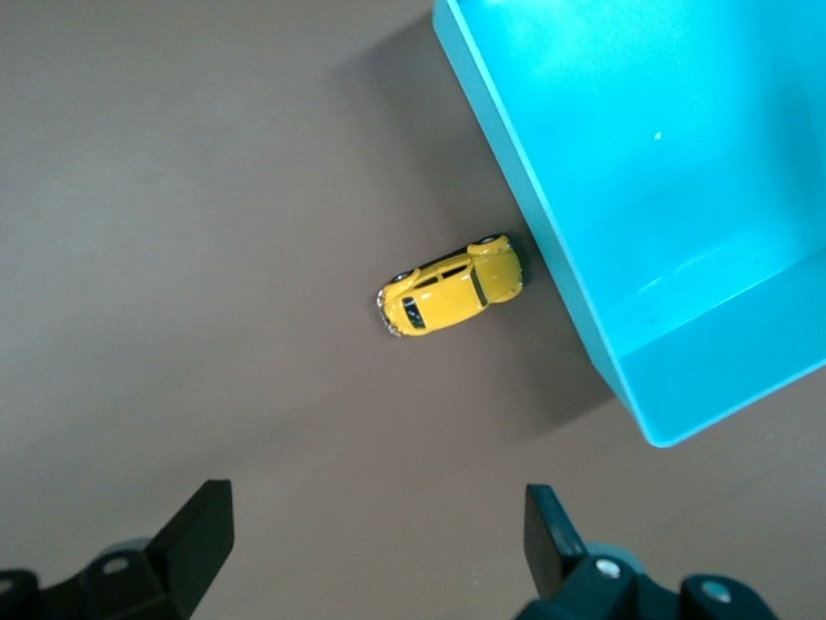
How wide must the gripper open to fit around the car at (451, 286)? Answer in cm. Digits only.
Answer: 4.8
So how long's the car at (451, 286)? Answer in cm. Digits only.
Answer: 10.9
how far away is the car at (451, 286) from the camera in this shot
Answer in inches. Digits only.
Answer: 14.0
